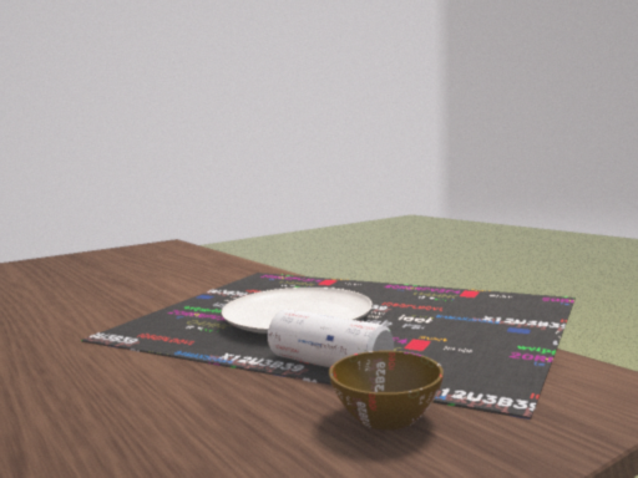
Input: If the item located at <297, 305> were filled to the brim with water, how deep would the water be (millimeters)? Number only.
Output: 15
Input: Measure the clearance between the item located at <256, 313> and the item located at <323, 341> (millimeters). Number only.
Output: 10
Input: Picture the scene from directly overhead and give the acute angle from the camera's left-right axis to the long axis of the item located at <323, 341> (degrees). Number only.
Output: 36
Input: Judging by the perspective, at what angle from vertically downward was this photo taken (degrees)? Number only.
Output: 81
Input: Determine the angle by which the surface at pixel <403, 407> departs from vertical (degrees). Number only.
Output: 22
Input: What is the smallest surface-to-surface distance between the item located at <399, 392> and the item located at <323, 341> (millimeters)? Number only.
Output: 19
